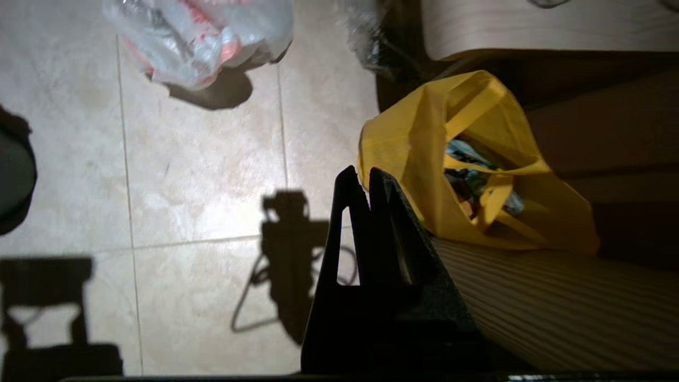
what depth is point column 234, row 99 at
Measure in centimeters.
70.6 centimeters
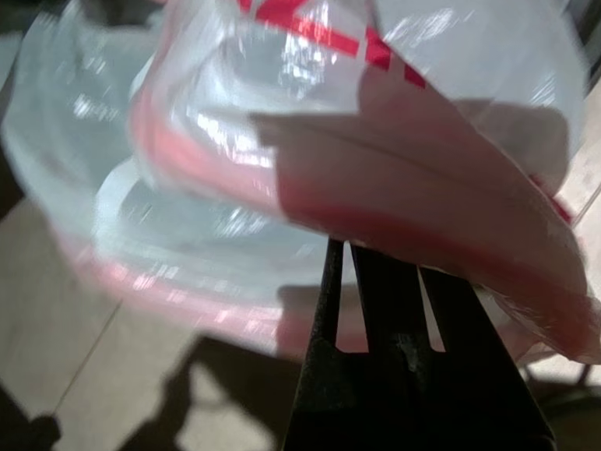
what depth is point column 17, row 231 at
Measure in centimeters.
57.5 centimeters
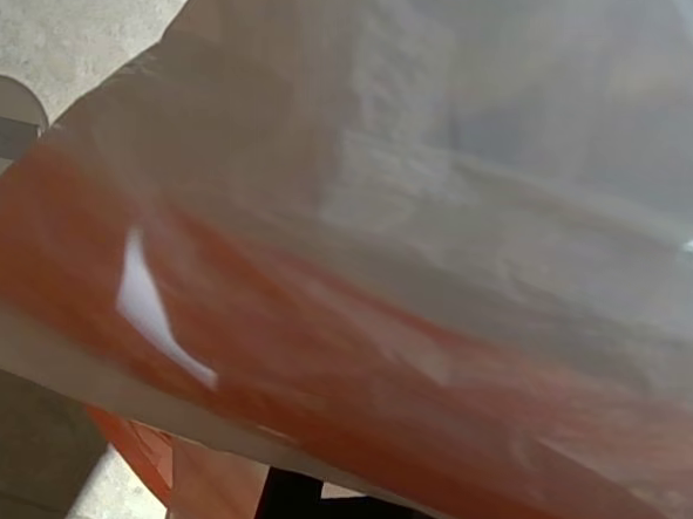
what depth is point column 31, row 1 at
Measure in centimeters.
38.6 centimeters
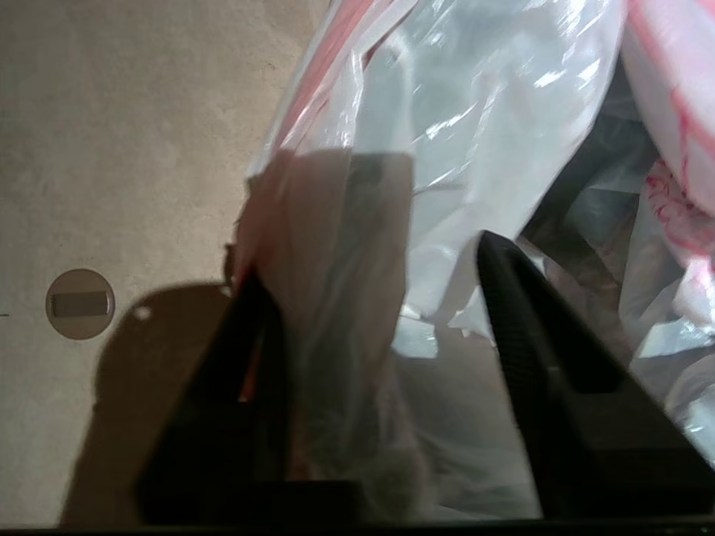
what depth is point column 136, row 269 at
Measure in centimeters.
40.5 centimeters
